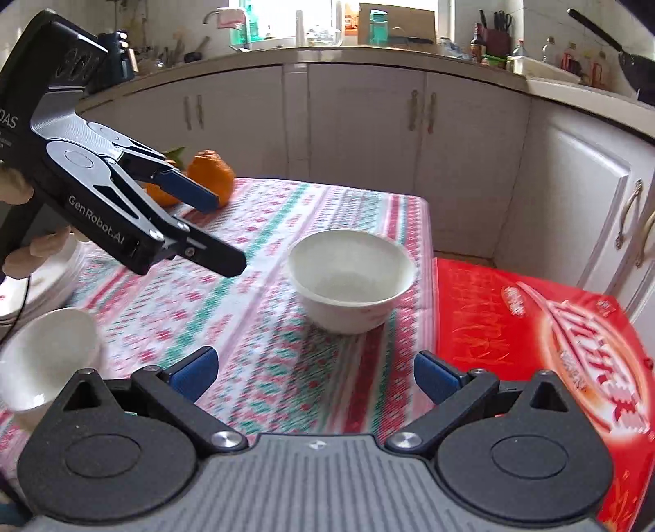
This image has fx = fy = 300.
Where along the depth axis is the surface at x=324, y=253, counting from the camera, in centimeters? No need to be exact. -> 30 cm, roughly.
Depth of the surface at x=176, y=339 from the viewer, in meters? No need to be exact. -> 0.26 m from the camera.
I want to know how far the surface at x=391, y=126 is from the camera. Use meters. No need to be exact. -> Roughly 0.90 m from the viewpoint.
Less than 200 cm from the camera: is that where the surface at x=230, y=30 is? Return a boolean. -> True
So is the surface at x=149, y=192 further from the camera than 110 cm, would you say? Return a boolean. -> False
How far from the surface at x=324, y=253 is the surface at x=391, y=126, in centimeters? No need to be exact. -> Somewhere around 81 cm.
